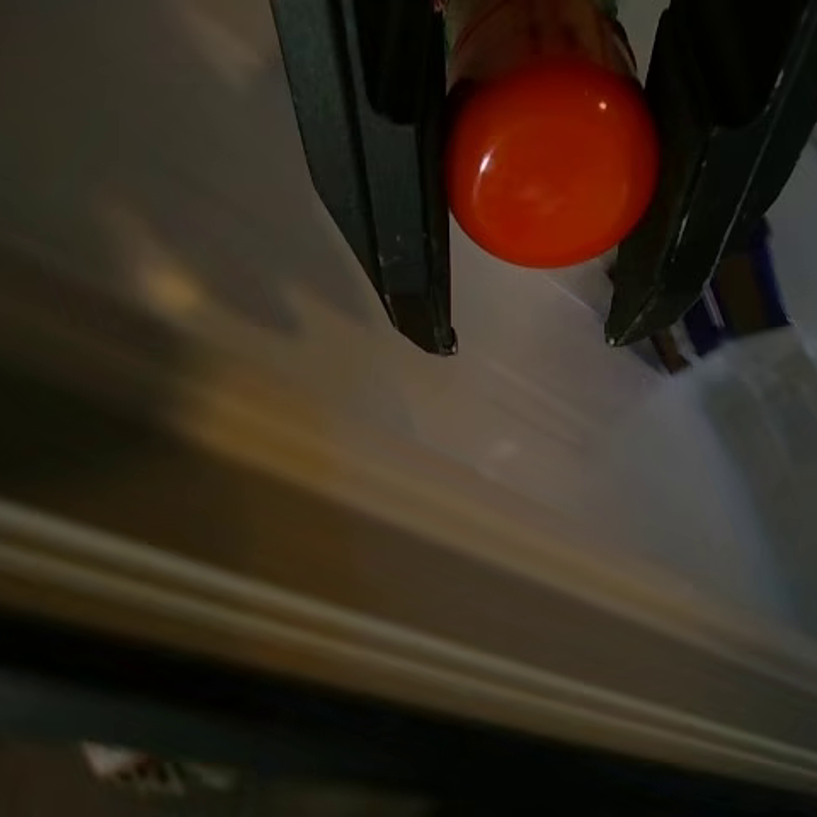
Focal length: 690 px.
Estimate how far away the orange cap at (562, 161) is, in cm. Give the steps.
Physical span ≈ 2.4 cm
Edges: (446, 161), (657, 161)
Span in the image = 657 - 446 = 211 px
Distance from the camera = focal length × physical span / span in the image = 690 × 2.4 / 211 = 7.8 cm
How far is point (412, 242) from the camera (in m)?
0.08
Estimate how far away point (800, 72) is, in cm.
6.4
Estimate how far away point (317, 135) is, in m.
0.07
